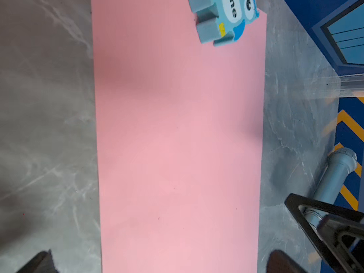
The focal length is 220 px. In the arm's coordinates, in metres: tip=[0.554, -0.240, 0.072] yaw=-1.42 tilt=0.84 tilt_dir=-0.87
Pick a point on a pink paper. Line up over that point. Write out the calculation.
Pink paper: pixel (178, 147)
Where the gripper would land: (104, 224)
Error right in the image ≈ 0.060 m
Error up in the image ≈ 0.036 m
Image right, in the arm's axes = (cos(yaw), sin(yaw)) = (cos(-1.42), sin(-1.42)) = (0.150, -0.989)
Image up, in the arm's axes = (-sin(yaw), cos(yaw)) = (0.989, 0.150)
Move = error right · image right + error up · image up = 0.060 · (0.150, -0.989) + 0.036 · (0.989, 0.150) = (0.045, -0.054) m
Goal = tip + move = (0.554, -0.240) + (0.045, -0.054) = (0.599, -0.294) m
Length of the move = √(0.045² + (-0.054)²) = 0.070 m
Lined up before the move (within 0.02 m)? 0.070 ≥ 0.02, so no
